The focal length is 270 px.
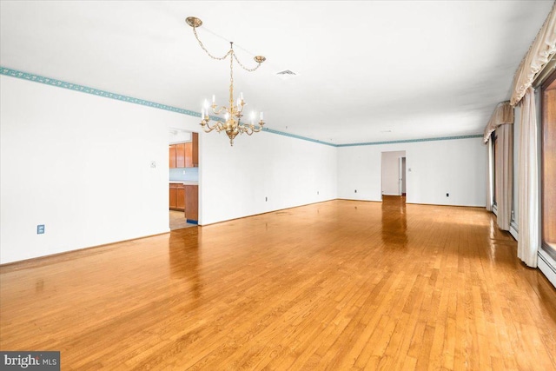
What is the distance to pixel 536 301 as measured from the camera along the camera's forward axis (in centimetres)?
250

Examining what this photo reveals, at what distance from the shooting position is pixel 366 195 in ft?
39.2

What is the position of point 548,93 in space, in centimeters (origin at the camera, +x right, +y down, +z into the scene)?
(340, -116, 338)

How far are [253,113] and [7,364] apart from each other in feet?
9.55

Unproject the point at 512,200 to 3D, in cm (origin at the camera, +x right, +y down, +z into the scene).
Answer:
(450, 28, 518)

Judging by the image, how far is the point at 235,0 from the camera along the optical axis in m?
2.21

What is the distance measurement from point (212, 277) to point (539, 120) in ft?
15.0

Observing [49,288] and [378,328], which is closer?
[378,328]

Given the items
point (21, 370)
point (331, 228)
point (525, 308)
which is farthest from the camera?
point (331, 228)

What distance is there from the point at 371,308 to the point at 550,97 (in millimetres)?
3530

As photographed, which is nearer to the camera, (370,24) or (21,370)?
(21,370)

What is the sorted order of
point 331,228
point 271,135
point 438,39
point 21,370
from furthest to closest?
1. point 271,135
2. point 331,228
3. point 438,39
4. point 21,370

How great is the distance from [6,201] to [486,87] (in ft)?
24.2

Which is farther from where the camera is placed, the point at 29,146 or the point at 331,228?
the point at 331,228

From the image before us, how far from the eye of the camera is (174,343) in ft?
6.23

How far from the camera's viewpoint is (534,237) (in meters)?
3.37

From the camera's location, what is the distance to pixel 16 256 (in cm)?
372

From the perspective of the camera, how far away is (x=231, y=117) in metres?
3.27

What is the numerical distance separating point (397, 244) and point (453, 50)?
296 centimetres

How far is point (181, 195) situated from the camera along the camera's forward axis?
861 cm

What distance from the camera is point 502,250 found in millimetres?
4195

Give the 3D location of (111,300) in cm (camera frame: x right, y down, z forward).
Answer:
(-161, 111, 261)

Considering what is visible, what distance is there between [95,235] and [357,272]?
13.9ft
